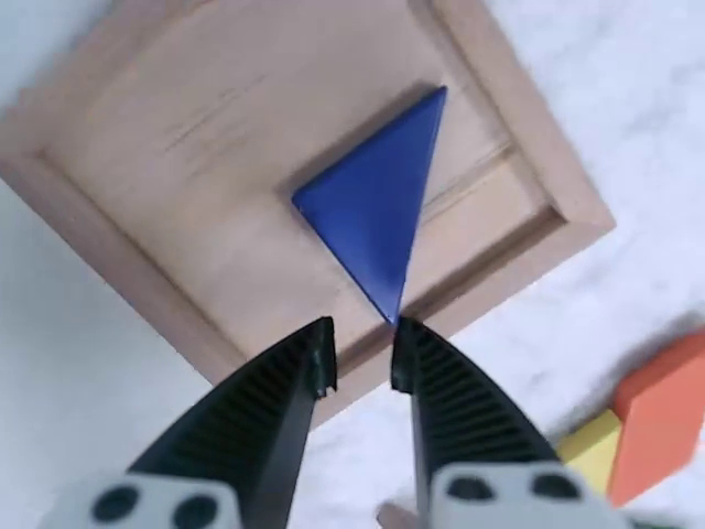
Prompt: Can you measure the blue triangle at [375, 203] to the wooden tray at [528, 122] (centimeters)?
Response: approx. 4.5 cm

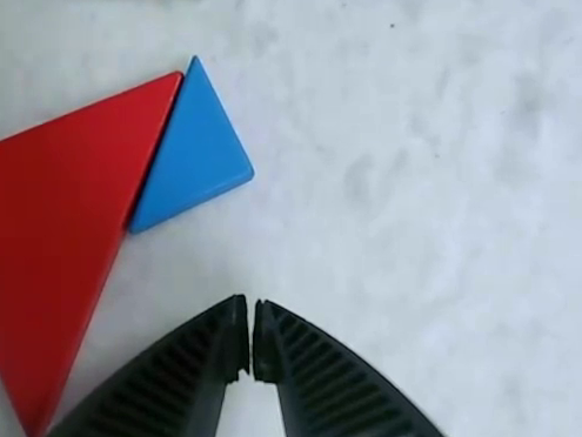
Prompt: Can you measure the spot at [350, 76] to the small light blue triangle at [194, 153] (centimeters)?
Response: approx. 6.9 cm

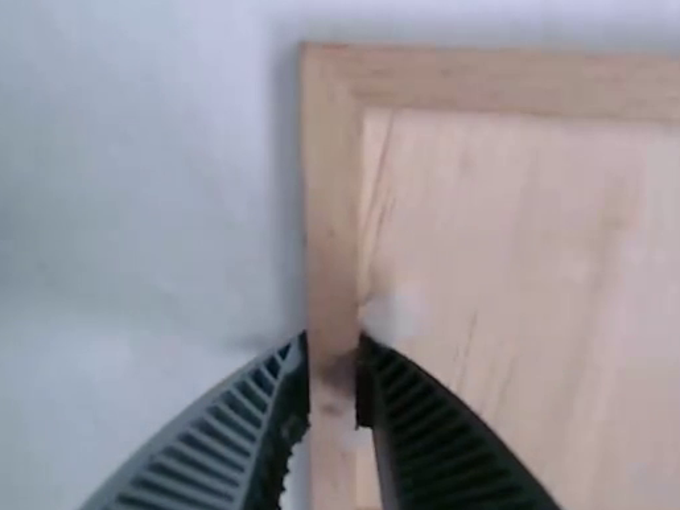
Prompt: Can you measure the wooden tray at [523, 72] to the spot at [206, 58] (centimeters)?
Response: approx. 4.8 cm

